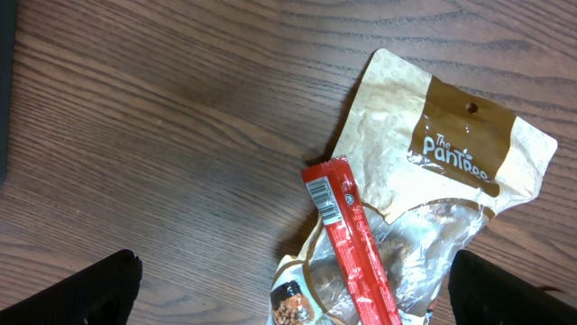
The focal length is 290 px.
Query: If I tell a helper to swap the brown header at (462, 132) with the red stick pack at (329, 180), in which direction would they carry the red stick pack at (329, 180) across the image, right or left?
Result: Right
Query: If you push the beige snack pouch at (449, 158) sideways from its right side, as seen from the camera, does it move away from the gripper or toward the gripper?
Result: Toward the gripper
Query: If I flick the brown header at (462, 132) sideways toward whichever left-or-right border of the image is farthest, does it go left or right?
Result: Left
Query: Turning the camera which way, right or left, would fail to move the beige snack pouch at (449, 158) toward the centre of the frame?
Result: Left
